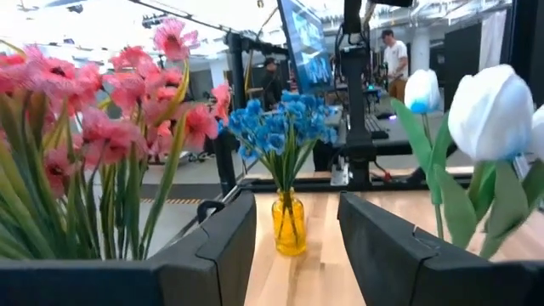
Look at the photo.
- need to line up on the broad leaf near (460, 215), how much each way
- right: 10 cm and down: 4 cm
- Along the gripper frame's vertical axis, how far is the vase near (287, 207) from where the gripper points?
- down: 22 cm
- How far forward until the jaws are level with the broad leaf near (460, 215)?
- 5 cm
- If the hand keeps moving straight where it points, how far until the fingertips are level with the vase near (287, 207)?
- 37 cm
